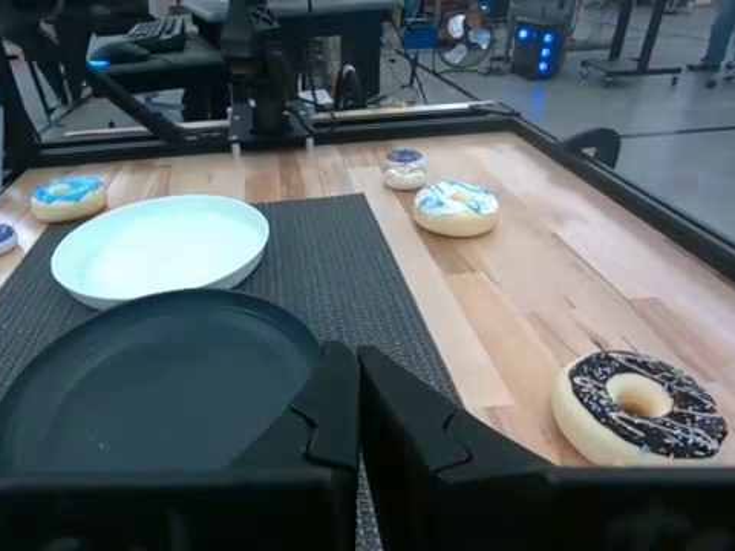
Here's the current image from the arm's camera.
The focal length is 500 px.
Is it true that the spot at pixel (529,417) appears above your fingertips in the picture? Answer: Nope.
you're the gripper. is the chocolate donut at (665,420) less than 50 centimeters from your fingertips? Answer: Yep.
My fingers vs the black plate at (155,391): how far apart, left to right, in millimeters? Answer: From here, 109 millimeters to the left.
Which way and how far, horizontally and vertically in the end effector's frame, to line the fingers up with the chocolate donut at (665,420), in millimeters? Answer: The gripper should go 172 millimeters to the right and 101 millimeters down.
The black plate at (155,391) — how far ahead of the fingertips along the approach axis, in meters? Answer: That'd be 0.176 meters.
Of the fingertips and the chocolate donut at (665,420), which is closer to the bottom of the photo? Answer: The chocolate donut at (665,420) is nearer the bottom of the photo than the fingertips.
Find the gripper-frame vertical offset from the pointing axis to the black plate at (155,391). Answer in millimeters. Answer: For the arm to point straight at the black plate at (155,391), its up/down shift in the gripper's own frame is 123 millimeters down.
